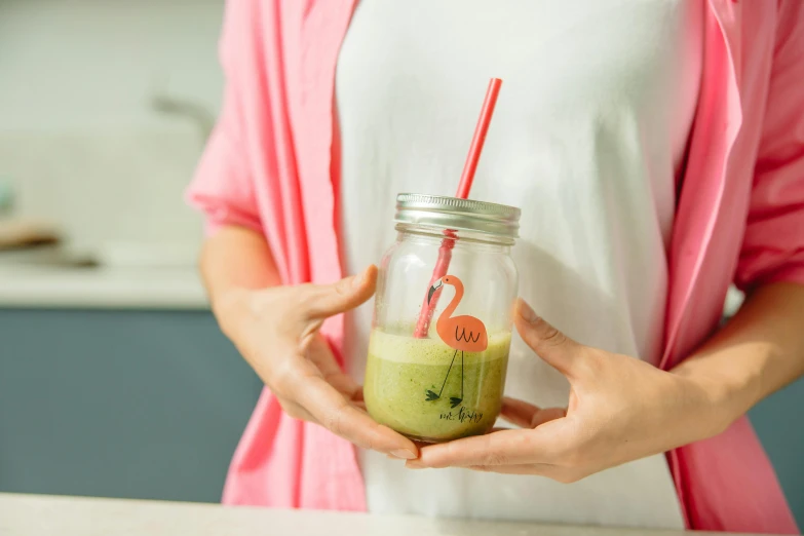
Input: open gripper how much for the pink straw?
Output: 0.7 centimeters
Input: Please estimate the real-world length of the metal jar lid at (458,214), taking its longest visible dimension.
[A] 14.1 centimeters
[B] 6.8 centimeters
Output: [B]
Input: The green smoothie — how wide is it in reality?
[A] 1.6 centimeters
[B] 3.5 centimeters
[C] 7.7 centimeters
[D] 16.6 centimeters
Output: [C]
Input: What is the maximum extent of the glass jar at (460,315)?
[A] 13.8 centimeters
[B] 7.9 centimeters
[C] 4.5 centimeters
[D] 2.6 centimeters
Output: [A]
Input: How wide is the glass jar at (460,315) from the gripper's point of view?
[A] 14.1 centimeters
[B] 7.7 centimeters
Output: [B]
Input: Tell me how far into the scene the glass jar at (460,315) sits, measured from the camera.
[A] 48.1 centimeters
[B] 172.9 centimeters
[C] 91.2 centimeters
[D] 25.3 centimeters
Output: [A]
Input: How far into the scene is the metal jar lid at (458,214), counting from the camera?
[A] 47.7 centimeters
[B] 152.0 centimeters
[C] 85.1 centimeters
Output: [A]
